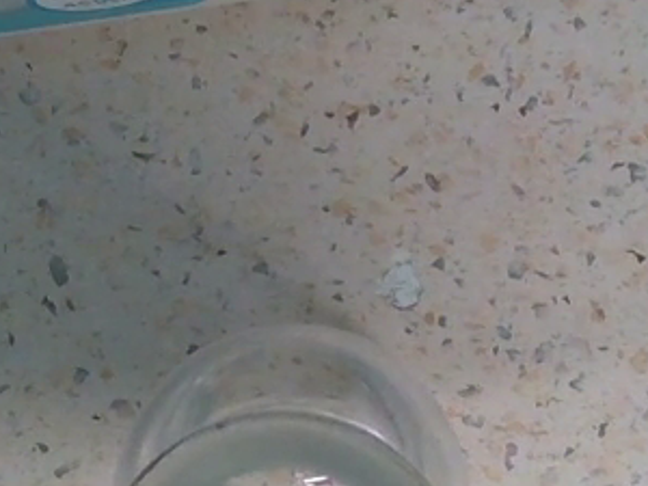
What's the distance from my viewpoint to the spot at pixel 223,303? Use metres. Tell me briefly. I'd say 0.155 meters.
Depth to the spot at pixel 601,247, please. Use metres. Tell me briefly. It's roughly 0.156 meters from the lens.
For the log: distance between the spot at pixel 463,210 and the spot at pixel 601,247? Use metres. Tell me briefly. That's roughly 0.026 meters.
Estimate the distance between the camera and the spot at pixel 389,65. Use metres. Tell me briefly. Maybe 0.156 meters.
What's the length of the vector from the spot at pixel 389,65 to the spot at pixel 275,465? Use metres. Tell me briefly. Approximately 0.095 meters.
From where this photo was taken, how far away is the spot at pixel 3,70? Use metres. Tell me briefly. Roughly 0.155 meters.
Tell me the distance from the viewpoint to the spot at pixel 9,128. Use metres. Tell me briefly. The camera is 0.155 meters from the spot at pixel 9,128.
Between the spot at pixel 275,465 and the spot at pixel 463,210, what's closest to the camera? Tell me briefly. It's the spot at pixel 275,465.
